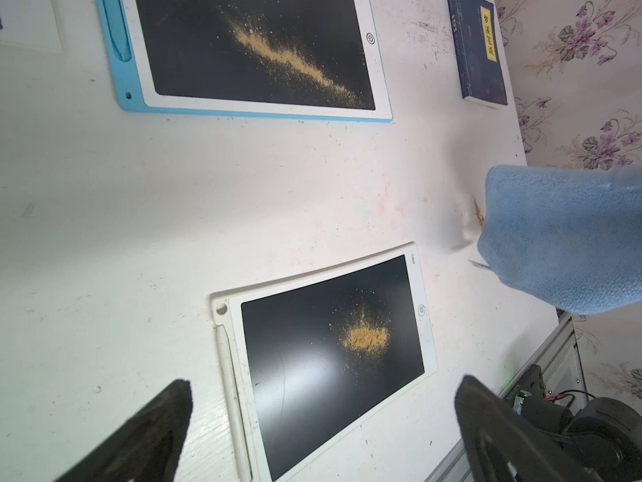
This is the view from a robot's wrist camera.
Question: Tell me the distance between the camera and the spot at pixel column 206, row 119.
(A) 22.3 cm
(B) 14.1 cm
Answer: (A) 22.3 cm

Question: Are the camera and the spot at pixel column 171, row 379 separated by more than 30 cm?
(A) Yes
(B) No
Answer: (B) No

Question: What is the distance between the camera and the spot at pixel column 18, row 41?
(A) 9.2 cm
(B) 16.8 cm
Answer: (B) 16.8 cm

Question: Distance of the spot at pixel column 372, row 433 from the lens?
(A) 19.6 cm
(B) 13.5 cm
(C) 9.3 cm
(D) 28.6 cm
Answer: (D) 28.6 cm

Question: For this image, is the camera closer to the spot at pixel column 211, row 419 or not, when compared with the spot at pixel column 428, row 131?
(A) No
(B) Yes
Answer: (B) Yes

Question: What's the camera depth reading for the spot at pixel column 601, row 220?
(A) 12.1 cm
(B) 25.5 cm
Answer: (B) 25.5 cm

